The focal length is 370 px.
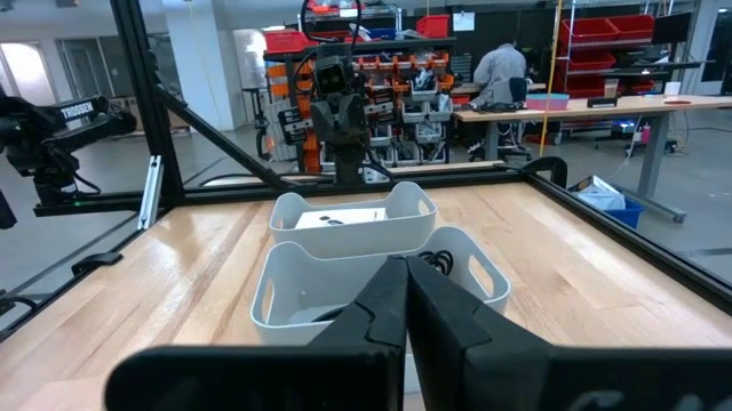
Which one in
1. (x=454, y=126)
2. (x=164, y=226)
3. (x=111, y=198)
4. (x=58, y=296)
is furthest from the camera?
(x=454, y=126)

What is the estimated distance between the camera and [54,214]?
73.0 cm

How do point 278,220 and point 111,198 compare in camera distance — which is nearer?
point 278,220

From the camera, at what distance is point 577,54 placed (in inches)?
142.47

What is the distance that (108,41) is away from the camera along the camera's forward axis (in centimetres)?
395.1

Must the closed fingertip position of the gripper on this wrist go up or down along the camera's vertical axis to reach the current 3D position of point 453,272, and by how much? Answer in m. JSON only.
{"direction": "down", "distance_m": 0.048}

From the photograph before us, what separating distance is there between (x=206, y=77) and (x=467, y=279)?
4.705m

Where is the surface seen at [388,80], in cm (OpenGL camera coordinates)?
(11.5, 69.9, -205.9)

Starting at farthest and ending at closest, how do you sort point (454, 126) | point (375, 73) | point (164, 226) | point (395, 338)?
point (454, 126), point (375, 73), point (164, 226), point (395, 338)

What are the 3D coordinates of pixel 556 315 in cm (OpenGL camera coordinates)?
(18.5, -10.8, -36.2)

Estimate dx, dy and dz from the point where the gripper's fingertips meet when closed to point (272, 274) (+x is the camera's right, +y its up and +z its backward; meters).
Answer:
(-0.104, -0.049, -0.255)

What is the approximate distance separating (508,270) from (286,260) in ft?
0.861

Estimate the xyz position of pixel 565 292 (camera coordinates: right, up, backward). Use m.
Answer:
(0.212, -0.093, -0.395)

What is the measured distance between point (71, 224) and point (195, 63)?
2.355 metres

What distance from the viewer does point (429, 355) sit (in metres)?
0.076

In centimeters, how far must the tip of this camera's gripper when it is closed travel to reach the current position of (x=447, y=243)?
27.9

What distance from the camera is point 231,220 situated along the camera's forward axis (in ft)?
2.108

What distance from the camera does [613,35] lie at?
350.2cm

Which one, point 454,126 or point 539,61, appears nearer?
point 454,126

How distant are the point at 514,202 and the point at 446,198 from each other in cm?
11.8

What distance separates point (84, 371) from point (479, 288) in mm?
363

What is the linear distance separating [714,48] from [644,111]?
2597 millimetres

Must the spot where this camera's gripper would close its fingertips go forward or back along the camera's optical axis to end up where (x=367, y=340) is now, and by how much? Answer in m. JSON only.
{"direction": "back", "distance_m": 0.050}

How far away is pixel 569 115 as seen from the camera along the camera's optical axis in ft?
6.878

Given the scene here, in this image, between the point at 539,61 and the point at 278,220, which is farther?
the point at 539,61

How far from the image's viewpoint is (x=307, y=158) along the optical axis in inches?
95.97

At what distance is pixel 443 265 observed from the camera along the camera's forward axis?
14.75 inches
